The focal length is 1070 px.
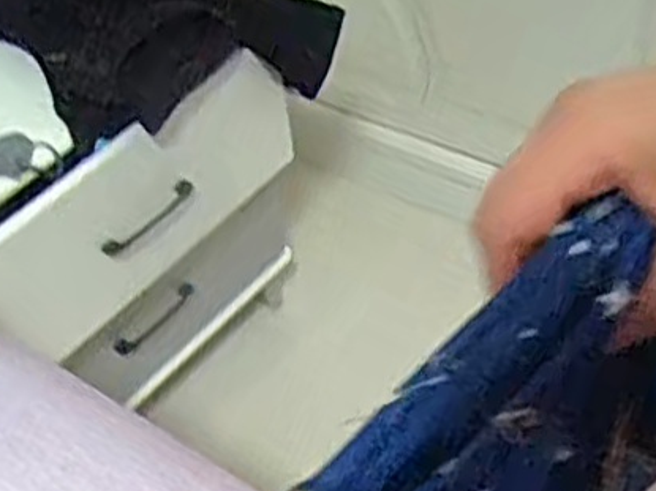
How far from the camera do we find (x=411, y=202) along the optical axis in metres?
1.639

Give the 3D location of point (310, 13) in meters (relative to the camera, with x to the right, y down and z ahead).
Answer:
(-0.018, -0.239, 1.129)

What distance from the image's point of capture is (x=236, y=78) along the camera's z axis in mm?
1184

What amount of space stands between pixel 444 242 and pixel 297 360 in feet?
1.090

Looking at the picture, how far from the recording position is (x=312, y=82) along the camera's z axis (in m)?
1.184

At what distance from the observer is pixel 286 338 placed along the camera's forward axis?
1.477 m

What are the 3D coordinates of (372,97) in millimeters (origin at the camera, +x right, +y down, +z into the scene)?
(62, -207, 1530)

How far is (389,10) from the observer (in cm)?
148.3

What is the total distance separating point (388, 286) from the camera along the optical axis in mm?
1784

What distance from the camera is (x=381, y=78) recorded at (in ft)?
4.988

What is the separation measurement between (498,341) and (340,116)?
131.7 centimetres

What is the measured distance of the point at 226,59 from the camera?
1.172 metres

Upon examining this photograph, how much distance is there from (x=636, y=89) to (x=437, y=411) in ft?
0.350

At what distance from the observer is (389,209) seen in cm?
166.8

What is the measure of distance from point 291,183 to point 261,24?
0.594 meters

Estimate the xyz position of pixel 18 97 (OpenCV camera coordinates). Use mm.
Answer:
(-303, -144, 1059)

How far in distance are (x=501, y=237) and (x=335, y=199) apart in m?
1.403

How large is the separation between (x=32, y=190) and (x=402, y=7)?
0.656 meters
